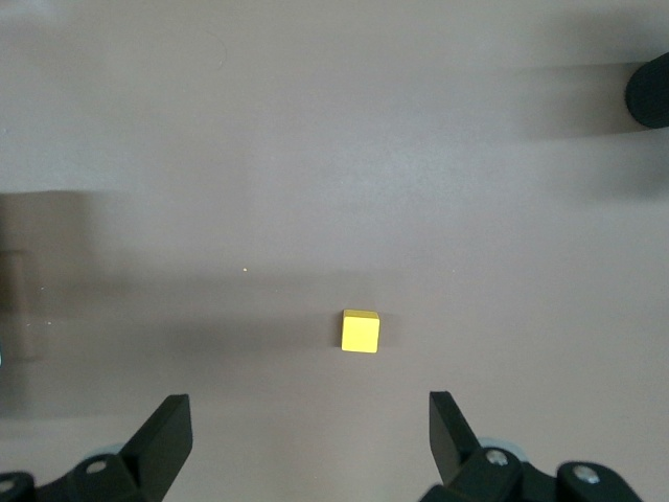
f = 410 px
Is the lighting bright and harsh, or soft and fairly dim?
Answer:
The lighting is soft and fairly dim, with blurry shadows on the surface.
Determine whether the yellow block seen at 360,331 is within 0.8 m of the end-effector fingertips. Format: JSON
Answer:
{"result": true}
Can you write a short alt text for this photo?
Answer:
A small yellow block sits on a plain grey surface, with two black gripper fingers at the bottom edge and a dark object at the upper right.
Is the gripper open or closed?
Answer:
The gripper is open, with a wide gap between its two black fingers.
